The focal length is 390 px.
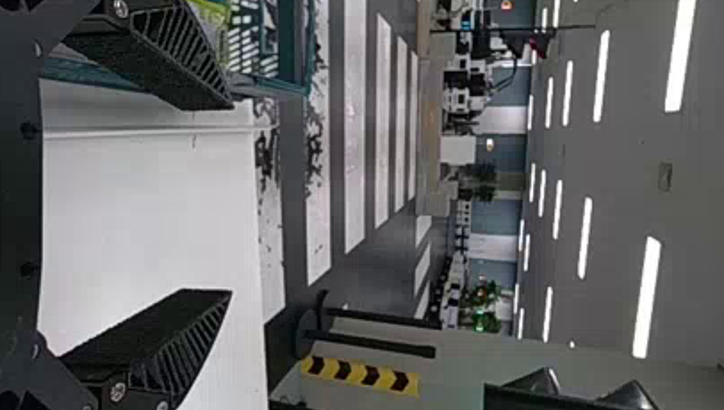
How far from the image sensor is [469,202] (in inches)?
533.56

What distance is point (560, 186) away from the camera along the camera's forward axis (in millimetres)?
7906

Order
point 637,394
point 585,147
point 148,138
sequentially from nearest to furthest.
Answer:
point 148,138, point 637,394, point 585,147

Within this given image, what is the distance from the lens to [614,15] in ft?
16.770

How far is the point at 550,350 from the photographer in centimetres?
279.5

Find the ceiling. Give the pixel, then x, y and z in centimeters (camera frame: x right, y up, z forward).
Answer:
(692, 193), at (258.8, 9.2, 296.9)

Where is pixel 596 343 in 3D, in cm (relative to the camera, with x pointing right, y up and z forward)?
(308.3, -181.9, 503.7)

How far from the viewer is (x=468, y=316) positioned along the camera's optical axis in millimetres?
10550

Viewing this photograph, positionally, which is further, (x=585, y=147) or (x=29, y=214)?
(x=585, y=147)

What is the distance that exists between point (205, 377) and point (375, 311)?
13.430 feet

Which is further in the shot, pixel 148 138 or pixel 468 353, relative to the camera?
pixel 468 353

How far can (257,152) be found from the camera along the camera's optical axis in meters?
1.983

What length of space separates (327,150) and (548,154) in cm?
846.5

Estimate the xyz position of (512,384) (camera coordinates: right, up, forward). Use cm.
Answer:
(67.6, -80.5, 172.9)

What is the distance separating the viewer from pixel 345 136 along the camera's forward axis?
10.411 feet

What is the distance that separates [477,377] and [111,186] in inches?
103.15

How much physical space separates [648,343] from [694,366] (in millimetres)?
1126

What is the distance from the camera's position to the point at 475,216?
1354.7 cm
